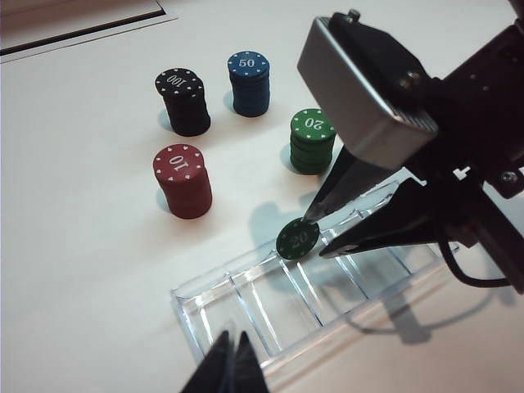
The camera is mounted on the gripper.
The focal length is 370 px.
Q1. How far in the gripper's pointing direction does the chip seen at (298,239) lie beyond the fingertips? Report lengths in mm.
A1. Around 170 millimeters.

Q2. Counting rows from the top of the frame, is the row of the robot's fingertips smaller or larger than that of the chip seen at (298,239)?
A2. Larger.

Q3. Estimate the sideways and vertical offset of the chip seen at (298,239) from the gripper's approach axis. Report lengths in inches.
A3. 1.2 inches right, 3.4 inches down.

